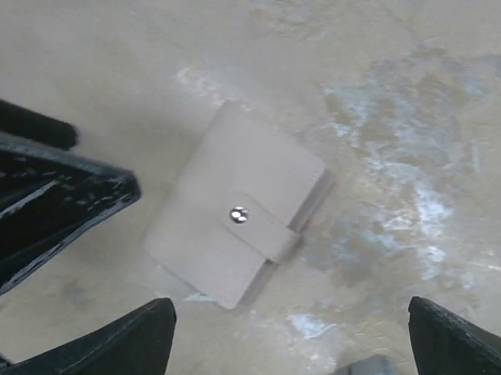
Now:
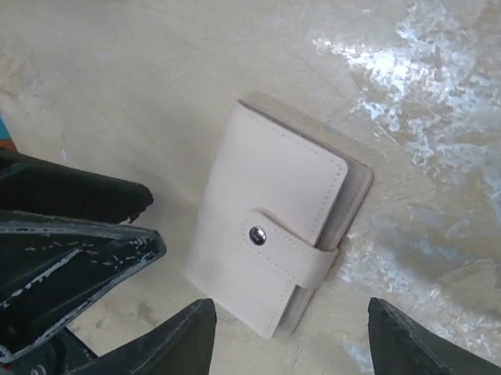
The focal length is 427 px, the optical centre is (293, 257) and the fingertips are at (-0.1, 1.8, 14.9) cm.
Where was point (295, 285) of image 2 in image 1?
[266, 260]
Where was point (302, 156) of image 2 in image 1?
[288, 152]
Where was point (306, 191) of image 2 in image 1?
[288, 181]
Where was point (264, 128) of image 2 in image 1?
[255, 125]
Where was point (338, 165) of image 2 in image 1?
[317, 164]
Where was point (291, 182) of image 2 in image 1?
[275, 173]
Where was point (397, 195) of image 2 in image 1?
[352, 195]
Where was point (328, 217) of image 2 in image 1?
[302, 205]
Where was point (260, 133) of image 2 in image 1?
[251, 129]
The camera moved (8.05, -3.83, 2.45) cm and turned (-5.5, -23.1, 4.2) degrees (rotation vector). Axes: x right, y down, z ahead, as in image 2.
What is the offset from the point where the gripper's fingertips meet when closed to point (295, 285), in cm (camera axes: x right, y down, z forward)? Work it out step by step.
Same point in image 1: (266, 260)
Lens distortion: small
Without the rotation = (266, 260) rotated by (5.5, 23.1, -4.2) degrees = (443, 213)
Shift in x = 443 - 295 = 148 px
Pixels from centre = 443 - 293 = 150 px
Depth = (focal length · move right - pixels from centre · move ahead) / shift = (427 · 8.05 - 150 · 2.45) / 148 = (3437.35 - 367.5) / 148 = 3069.85 / 148 = 20.7 cm
Right of the camera = (x - centre x) · depth / focal length = (295 - 293) · 20.7 / 427 = 0.1 cm
Down from the camera = (y - centre y) · depth / focal length = (285 - 257) · 20.7 / 427 = 1.4 cm
Offset = (right, down, depth) - fingertips = (0.1, 1.4, 20.7) - (-0.1, 1.8, 14.9) = (0.2, -0.4, 5.8) cm
Between the fingers? no
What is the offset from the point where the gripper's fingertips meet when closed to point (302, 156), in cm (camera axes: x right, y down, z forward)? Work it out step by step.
Same point in image 1: (288, 152)
Lens distortion: small
Without the rotation = (288, 152) rotated by (5.5, 23.1, -4.2) degrees = (461, 90)
Shift in x = 461 - 302 = 159 px
Pixels from centre = 461 - 293 = 168 px
Depth = (focal length · move right - pixels from centre · move ahead) / shift = (427 · 8.05 - 168 · 2.45) / 159 = (3437.35 - 411.6) / 159 = 3025.75 / 159 = 19.0 cm
Right of the camera = (x - centre x) · depth / focal length = (302 - 293) · 19.0 / 427 = 0.4 cm
Down from the camera = (y - centre y) · depth / focal length = (156 - 257) · 19.0 / 427 = -4.5 cm
Offset = (right, down, depth) - fingertips = (0.4, -4.5, 19.0) - (-0.1, 1.8, 14.9) = (0.5, -6.3, 4.1) cm
Between the fingers? no
